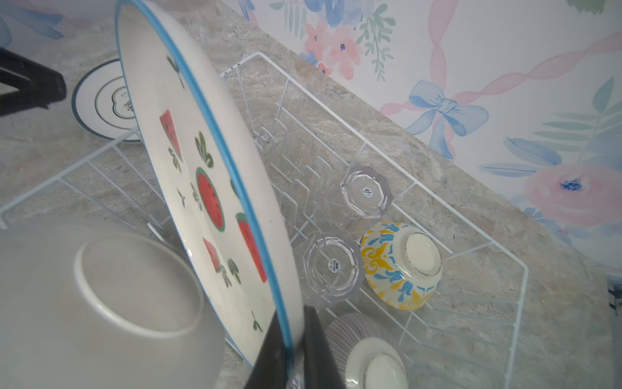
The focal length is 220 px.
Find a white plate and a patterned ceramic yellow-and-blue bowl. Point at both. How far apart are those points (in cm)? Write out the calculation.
White plate: pixel (208, 219), depth ≈ 16.7 cm
Patterned ceramic yellow-and-blue bowl: pixel (400, 254), depth ≈ 28.2 cm
Offset in the image plane ≈ 21.0 cm
Depth offset = 28.2 − 16.7 = 11.5 cm
Distance = √(offset in the image plane² + depth offset²) = √(21.0² + 11.5²) = 23.9 cm
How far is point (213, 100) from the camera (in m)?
0.060
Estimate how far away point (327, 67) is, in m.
0.520
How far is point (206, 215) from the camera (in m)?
0.167
